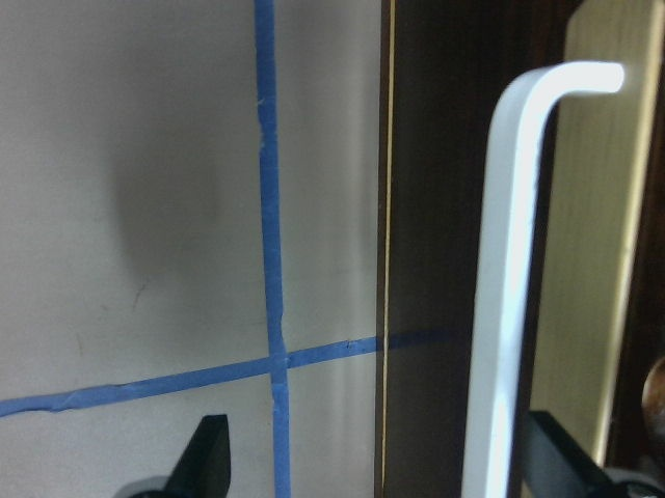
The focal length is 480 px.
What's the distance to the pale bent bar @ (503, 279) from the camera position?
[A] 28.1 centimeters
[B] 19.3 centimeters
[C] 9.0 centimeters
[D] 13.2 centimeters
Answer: D
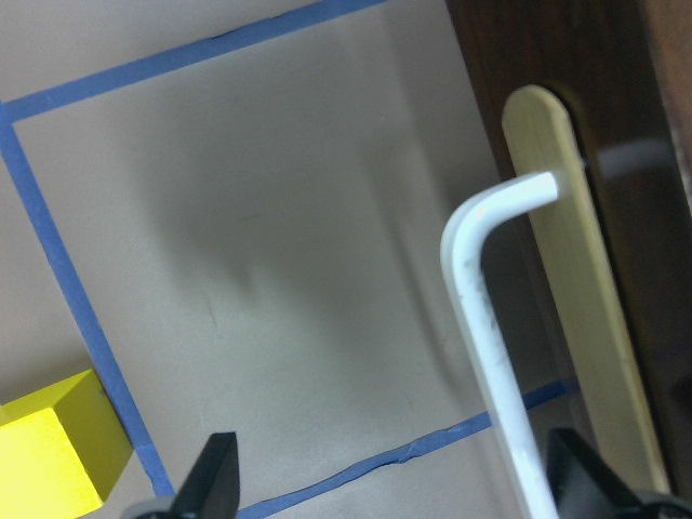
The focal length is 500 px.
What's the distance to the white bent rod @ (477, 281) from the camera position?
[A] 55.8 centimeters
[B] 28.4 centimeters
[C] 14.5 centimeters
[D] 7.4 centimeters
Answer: C
